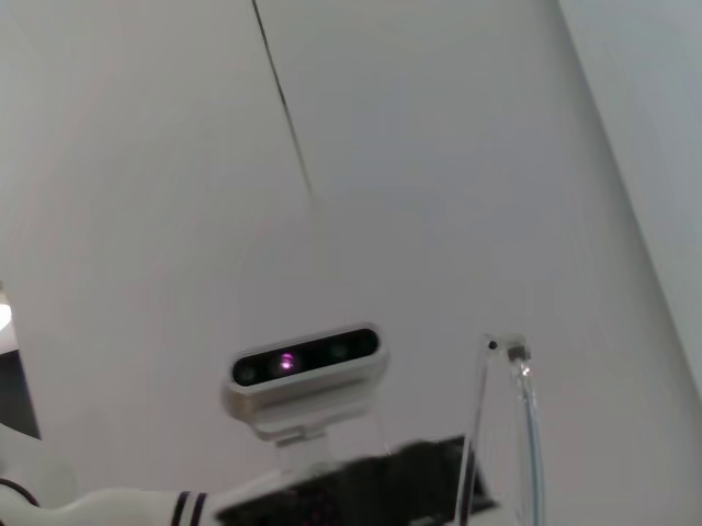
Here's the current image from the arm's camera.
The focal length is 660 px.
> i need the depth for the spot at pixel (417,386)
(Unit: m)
I'd estimate 0.806 m.
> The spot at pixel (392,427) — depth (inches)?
It's roughly 31.5 in from the lens.
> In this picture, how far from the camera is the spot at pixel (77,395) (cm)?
80.1 cm.
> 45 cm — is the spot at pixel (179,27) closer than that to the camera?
no
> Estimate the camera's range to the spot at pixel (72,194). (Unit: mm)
That's 827 mm.
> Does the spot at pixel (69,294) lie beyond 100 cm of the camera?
no
